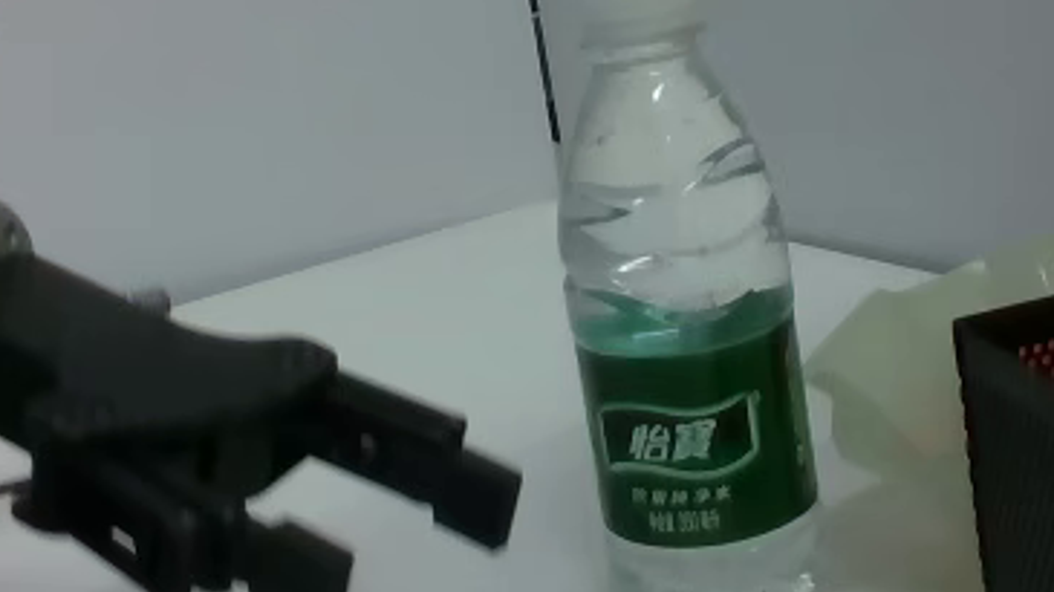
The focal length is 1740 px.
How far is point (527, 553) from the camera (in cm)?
54.8
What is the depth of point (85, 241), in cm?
89.0
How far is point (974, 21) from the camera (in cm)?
70.1
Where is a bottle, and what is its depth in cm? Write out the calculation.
Pixel: (668, 223)
Endpoints: (569, 313), (789, 281)
Apparent size = sqrt((789 - 569)^2 + (313 - 281)^2) = 222 px
True size: about 5.8 cm
Depth = focal length * true size / apparent size = 1740 * 5.8 / 222 = 45.5 cm
